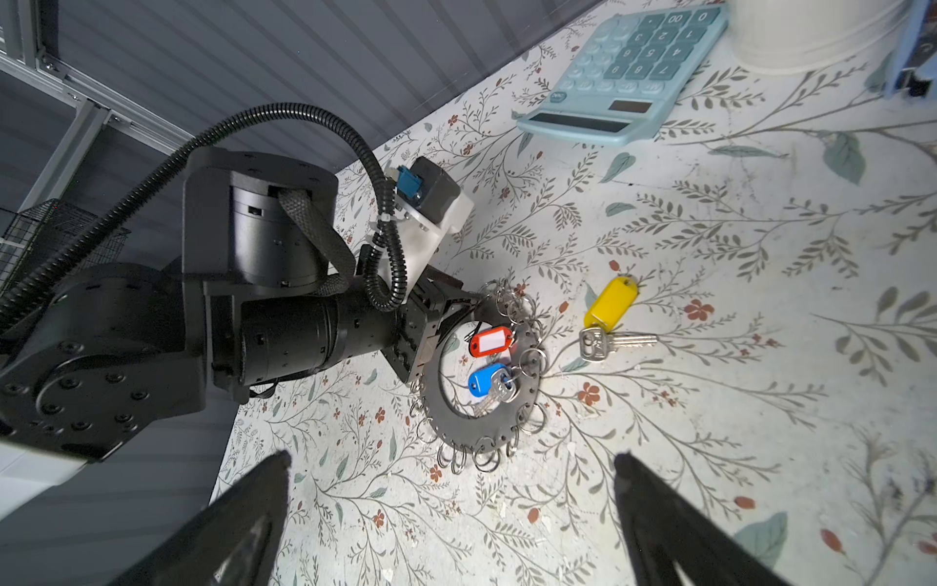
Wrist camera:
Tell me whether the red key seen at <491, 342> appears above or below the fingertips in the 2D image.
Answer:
above
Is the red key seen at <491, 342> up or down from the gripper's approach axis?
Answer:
down
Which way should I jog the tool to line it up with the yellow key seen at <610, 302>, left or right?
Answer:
right
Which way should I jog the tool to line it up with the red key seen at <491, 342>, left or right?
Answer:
right
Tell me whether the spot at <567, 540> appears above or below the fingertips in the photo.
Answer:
below
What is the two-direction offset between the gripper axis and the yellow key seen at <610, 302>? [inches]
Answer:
right: 4.9 and down: 1.5
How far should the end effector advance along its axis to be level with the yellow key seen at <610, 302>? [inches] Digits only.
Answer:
6.2
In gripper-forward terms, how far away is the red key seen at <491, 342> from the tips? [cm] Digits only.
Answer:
18.1
